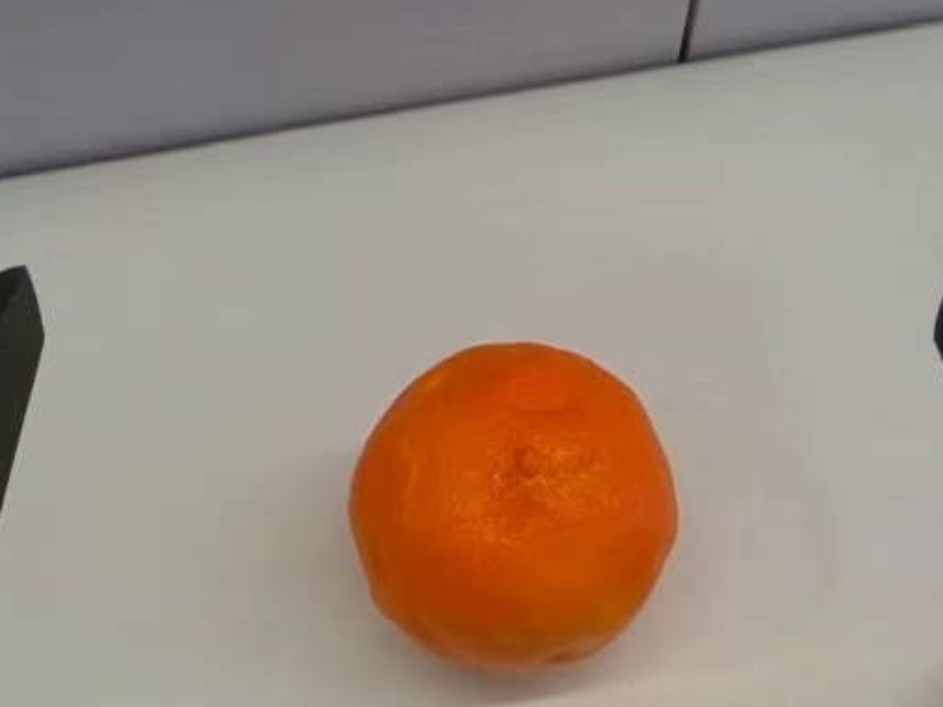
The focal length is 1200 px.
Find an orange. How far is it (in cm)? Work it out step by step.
Position in the image: (509, 492)
Opposite edges: (349, 505), (674, 505)
Size in the image = 674 - 349 = 325 px
Actual size ≈ 7.2 cm
Depth = focal length × actual size / size in the image = 1200 × 7.2 / 325 = 26.6 cm
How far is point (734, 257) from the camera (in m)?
0.35
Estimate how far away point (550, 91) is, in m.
0.38
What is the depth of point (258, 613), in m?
0.32
